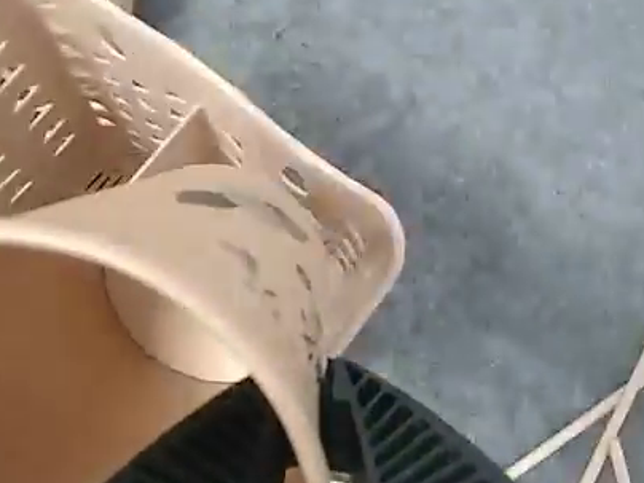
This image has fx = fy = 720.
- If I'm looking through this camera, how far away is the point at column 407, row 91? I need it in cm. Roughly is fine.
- About 38 cm.
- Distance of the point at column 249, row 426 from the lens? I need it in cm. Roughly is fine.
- About 11 cm.
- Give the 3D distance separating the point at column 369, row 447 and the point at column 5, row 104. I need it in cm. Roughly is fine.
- About 20 cm.
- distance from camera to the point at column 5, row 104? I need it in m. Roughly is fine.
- About 0.25 m.
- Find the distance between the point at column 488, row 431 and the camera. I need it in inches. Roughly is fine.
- About 13 in.
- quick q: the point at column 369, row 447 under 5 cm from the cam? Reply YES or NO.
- NO.
